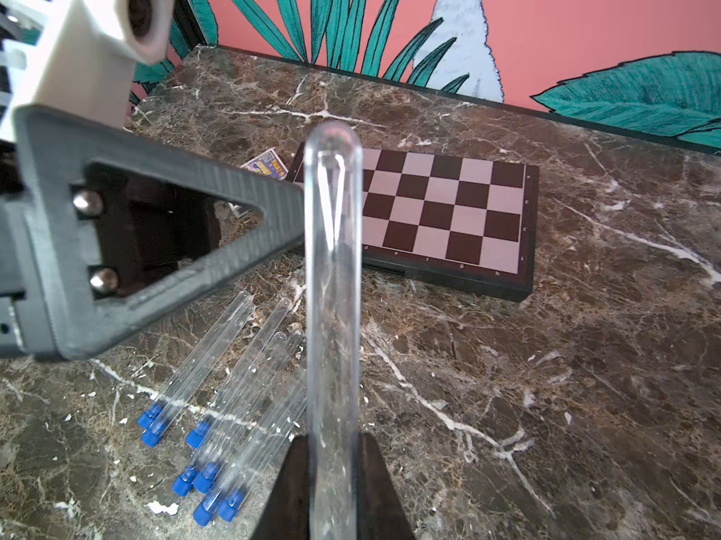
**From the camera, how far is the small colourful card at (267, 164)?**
405 mm.

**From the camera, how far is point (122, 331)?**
81 mm.

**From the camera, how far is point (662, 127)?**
418 mm.

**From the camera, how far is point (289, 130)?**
457 mm.

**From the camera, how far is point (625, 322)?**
306 mm.

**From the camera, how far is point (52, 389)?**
305 mm.

